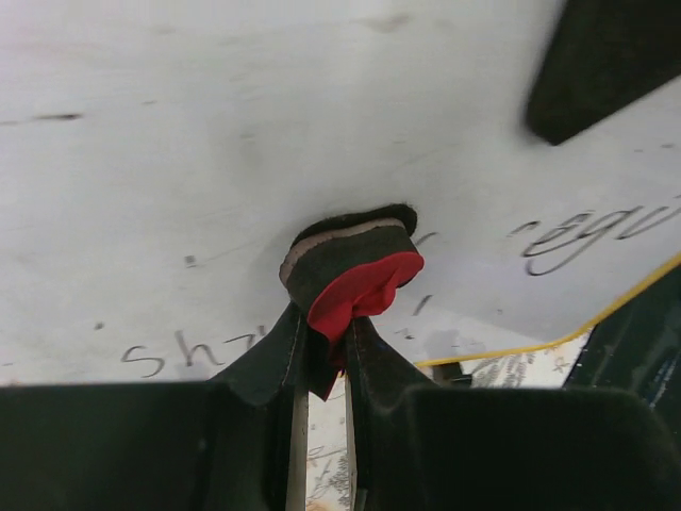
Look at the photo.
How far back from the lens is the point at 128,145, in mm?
86 millimetres
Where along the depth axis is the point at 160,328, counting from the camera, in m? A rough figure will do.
0.15 metres
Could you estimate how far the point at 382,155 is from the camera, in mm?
101 millimetres
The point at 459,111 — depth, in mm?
92 millimetres
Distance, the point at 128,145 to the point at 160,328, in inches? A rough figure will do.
3 inches
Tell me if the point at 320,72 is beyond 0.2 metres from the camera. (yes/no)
no
